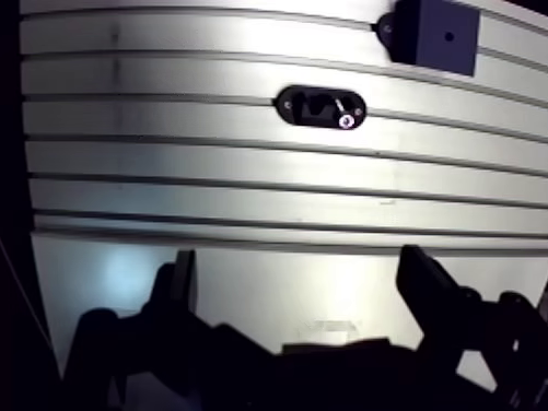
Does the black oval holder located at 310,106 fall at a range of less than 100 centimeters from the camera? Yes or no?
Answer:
Yes.
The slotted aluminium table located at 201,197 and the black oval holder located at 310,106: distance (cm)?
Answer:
16.7 centimeters.
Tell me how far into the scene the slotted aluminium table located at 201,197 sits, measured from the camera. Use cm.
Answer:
49.9 centimeters.
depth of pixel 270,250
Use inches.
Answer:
20.6 inches.
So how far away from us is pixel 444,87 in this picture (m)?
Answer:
0.475 meters.
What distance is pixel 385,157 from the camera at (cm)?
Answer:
50.4 centimeters.
